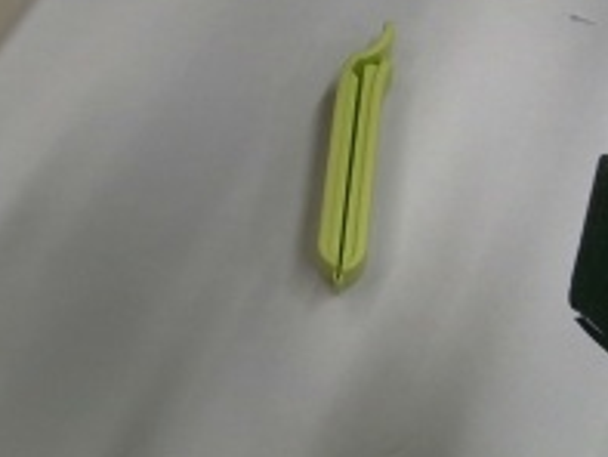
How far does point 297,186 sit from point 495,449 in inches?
2.71

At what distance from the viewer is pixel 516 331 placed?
15.0 cm

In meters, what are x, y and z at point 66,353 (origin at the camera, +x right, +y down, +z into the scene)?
(-0.054, 0.029, 0.148)

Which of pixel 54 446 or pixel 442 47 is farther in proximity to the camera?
pixel 442 47

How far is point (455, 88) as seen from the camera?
0.565 ft

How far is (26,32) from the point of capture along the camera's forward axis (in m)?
0.18

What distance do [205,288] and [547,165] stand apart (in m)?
0.08

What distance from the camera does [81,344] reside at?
0.490ft

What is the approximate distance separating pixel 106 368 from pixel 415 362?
67 millimetres

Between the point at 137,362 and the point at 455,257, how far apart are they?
74 mm

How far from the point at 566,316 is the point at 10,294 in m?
0.12

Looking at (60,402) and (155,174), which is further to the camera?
(155,174)

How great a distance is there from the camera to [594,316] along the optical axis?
0.311ft

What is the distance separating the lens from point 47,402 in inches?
5.68

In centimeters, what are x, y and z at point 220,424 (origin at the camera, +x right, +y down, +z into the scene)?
(-1.8, 4.1, 14.3)

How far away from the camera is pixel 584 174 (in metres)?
0.16

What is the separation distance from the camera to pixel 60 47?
7.08 inches

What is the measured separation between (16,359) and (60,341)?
0.01m

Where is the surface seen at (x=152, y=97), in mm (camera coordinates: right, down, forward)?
(-41, -35, 173)

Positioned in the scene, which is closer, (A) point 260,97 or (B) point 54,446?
(B) point 54,446

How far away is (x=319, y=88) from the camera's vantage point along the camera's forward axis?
17.3cm
